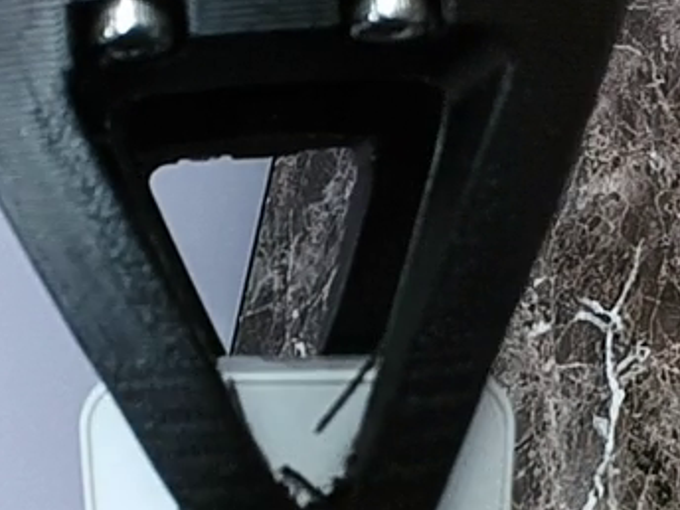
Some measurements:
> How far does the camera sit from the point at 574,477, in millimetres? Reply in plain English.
The camera is separated from the point at 574,477 by 328 millimetres.
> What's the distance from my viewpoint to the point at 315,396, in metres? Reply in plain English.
The point at 315,396 appears at a camera distance of 0.079 metres.
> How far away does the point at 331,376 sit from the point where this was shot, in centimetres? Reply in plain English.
From the lens, the point at 331,376 is about 7.9 centimetres away.
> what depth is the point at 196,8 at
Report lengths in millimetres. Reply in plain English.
The estimated depth of the point at 196,8 from the camera is 50 millimetres.
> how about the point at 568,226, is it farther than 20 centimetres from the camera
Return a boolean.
True
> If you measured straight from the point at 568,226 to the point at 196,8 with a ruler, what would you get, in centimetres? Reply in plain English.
The point at 196,8 lies at a distance from the point at 568,226 of about 38.2 centimetres.
